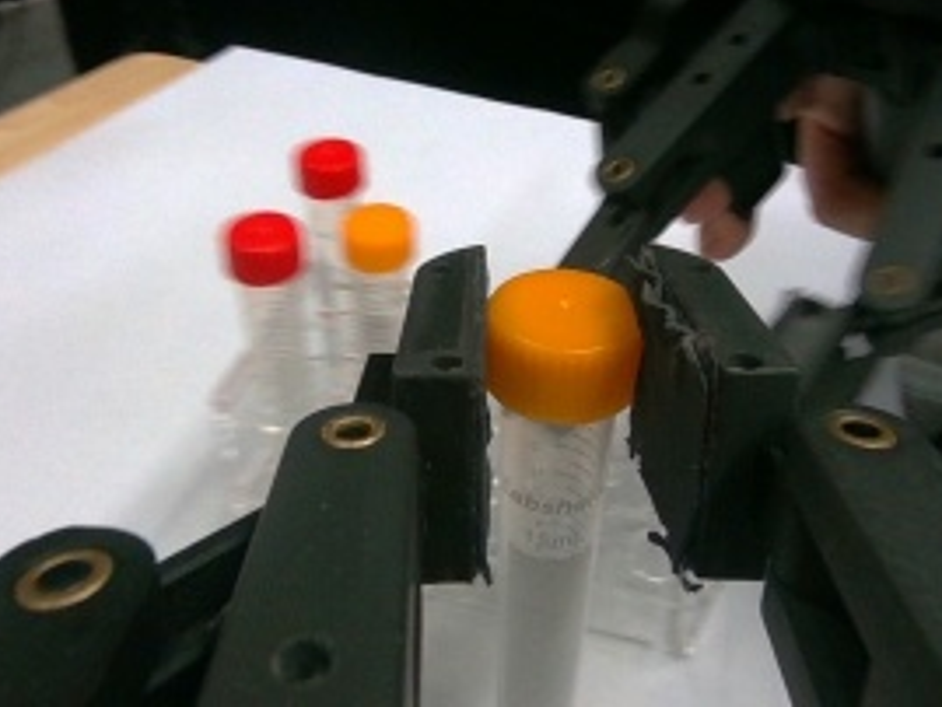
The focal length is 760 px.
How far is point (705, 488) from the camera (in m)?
0.074
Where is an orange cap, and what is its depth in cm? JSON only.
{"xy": [562, 344], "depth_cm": 8.4}
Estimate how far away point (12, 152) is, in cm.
50.3
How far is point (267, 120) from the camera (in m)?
0.520
